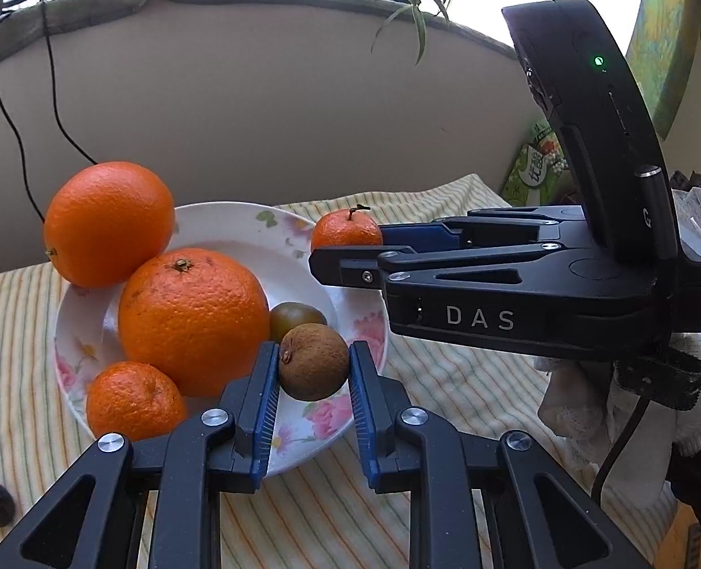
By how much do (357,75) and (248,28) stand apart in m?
0.155

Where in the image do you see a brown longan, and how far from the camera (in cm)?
(313, 362), 10.4 cm

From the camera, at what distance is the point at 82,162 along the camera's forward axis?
27.0cm

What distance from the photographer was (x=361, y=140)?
45.9 centimetres

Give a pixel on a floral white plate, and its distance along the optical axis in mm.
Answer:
[230, 225], 217 mm

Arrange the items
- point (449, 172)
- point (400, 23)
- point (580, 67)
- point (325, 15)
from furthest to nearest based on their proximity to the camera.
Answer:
point (449, 172) → point (400, 23) → point (325, 15) → point (580, 67)

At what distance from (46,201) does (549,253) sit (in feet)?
1.424

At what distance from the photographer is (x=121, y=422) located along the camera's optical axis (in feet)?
0.292

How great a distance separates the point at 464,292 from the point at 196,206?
189 mm

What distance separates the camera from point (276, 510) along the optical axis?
0.130m

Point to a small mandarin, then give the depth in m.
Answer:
(135, 406), 0.093 m

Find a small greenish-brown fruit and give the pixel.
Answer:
[296, 318]

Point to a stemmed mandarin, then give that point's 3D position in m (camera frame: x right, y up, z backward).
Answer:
(345, 228), at (-0.002, 0.027, -0.162)

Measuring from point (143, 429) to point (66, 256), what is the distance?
88 millimetres

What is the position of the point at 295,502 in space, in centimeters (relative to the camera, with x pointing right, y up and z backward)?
(-2.2, -10.1, -13.5)

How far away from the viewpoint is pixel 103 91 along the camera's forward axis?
0.775ft

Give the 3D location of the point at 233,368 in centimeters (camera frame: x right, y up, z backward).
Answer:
(-4.8, -3.6, -13.5)

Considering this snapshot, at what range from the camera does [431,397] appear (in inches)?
7.42

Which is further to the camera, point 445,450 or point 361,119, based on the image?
point 361,119

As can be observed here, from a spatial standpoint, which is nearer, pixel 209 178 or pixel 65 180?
pixel 65 180

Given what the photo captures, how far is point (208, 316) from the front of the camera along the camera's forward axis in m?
0.126

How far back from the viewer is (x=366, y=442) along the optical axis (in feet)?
0.257
